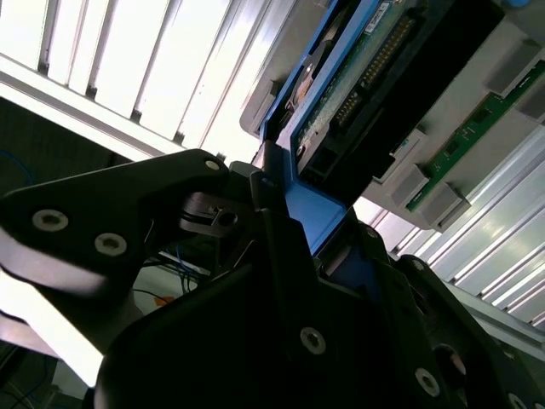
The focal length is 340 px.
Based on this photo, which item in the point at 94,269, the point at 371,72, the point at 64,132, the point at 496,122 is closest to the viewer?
the point at 94,269

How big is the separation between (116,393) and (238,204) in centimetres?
6.5

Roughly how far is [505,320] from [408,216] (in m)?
0.200

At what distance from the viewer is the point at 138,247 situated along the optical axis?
71mm

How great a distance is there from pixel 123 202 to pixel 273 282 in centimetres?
4.0

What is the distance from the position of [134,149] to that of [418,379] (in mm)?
293

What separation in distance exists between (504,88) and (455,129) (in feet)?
0.144

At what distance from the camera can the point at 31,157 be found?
4.119 ft

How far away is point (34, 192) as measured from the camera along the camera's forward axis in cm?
7.1

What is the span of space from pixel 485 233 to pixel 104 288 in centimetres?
35.3

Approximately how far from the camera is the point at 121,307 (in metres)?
0.069

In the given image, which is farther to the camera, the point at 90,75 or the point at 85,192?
the point at 90,75

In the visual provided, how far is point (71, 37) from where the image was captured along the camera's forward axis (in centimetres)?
25.8

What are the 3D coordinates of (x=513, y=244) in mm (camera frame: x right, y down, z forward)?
(238, 41, 328)

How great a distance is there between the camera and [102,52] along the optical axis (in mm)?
262

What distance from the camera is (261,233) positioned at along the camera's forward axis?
0.089 m

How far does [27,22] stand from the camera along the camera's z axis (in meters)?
0.254

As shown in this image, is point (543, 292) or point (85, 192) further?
point (543, 292)

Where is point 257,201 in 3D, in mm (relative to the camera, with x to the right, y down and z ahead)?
(-4, 0, 103)

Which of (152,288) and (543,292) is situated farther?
(152,288)

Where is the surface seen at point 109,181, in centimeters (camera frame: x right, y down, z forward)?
(-4.1, -0.5, 8.4)

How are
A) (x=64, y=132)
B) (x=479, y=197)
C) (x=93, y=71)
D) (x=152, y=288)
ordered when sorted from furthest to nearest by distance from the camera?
(x=152, y=288) > (x=64, y=132) > (x=479, y=197) > (x=93, y=71)

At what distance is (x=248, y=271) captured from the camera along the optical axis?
0.083 meters
